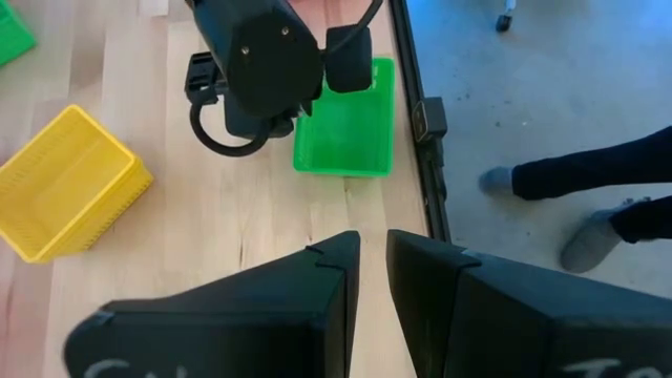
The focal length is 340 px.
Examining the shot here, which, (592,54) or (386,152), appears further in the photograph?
(592,54)

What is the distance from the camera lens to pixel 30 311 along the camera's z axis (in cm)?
41.6

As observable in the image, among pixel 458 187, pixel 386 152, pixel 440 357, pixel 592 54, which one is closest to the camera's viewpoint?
pixel 440 357

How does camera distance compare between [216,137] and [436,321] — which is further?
[216,137]

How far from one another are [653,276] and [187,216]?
1.531 m

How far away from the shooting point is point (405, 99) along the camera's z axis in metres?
0.483

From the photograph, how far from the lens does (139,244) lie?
1.424 feet

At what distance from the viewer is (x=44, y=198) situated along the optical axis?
43.3 cm

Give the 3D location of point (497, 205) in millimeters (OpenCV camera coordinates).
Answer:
(603, 49, 1292)

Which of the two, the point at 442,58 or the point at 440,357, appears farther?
the point at 442,58

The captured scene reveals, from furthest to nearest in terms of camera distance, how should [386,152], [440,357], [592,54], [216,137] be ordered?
[592,54] → [216,137] → [386,152] → [440,357]

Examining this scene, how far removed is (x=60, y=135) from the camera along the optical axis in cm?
40.7

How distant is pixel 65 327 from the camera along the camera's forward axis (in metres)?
0.411

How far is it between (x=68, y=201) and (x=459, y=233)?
1.163 meters

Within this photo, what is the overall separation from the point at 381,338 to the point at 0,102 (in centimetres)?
62.3

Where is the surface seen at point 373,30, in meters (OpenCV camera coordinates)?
(0.051, -0.242, 0.508)

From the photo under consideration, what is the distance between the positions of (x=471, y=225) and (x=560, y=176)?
13.06 inches

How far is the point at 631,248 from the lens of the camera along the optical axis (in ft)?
3.985

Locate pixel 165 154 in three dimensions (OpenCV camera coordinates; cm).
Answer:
(-23.7, -5.1, 46.2)

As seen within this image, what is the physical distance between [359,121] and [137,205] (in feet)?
1.044

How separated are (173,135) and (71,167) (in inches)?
5.23

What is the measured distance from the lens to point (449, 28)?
4.916ft

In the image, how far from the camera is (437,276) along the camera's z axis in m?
0.071
